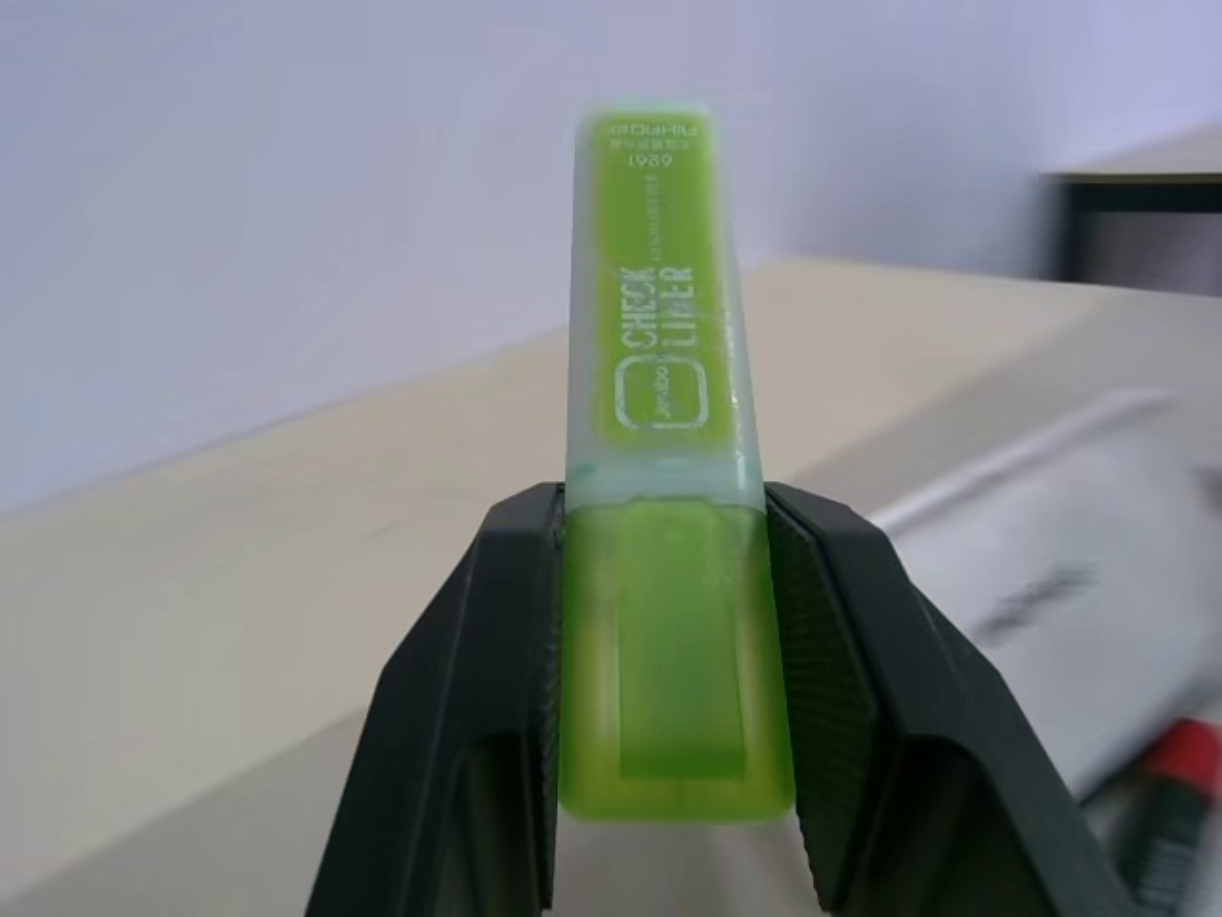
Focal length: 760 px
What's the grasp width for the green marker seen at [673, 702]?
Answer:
around 2.3 centimeters
